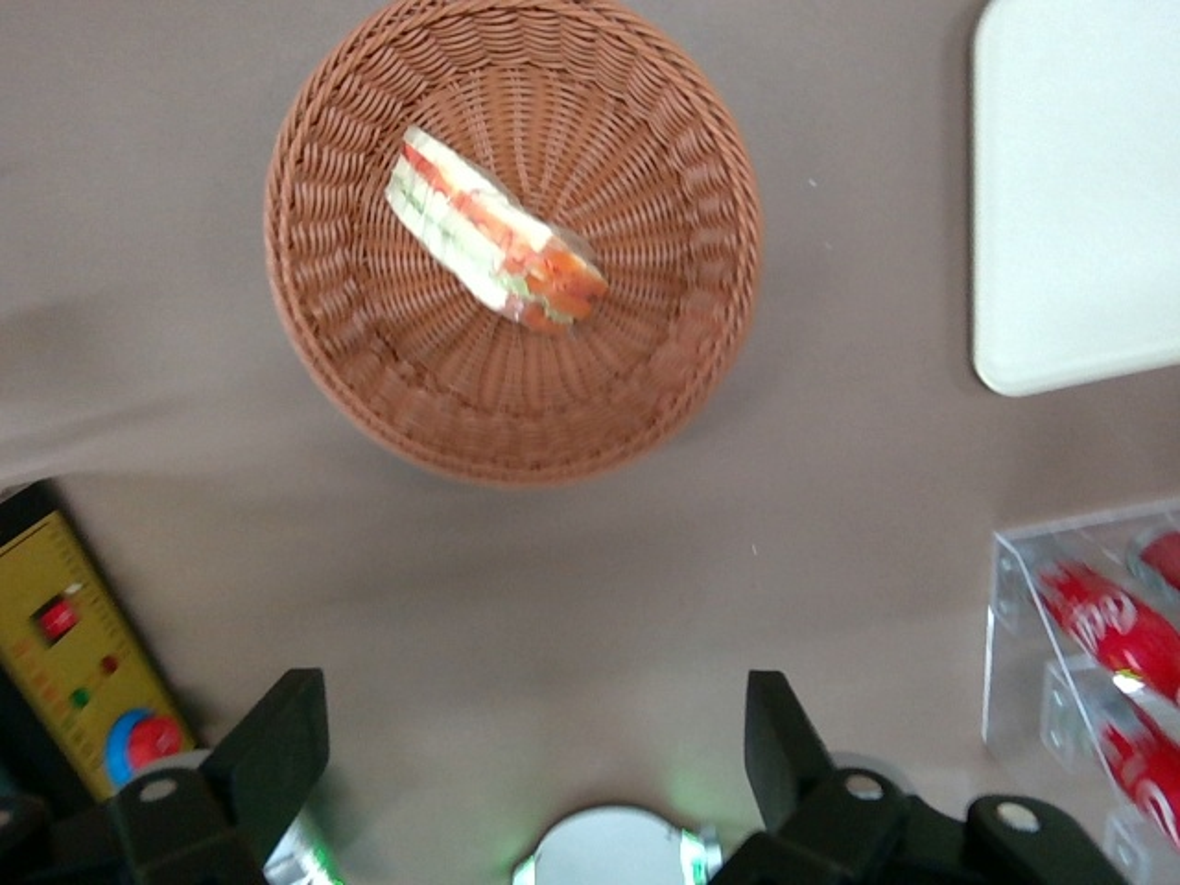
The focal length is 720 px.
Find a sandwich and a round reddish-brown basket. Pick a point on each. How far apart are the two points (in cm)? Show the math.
Sandwich: at (495, 236), depth ≈ 36.6 cm
Round reddish-brown basket: at (369, 388), depth ≈ 46.7 cm
Offset in the image plane ≈ 11.8 cm
Depth offset = 46.7 - 36.6 = 10.1 cm
Total distance = √(offset in the image plane² + depth offset²) = √(11.8² + 10.1²) = 15.5 cm
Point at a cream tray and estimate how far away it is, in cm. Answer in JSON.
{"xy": [1079, 183], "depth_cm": 47.5}
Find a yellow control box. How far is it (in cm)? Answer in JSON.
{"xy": [74, 646], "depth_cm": 49.8}
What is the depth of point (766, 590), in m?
0.588
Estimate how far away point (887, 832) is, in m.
0.095
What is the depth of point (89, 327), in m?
0.481
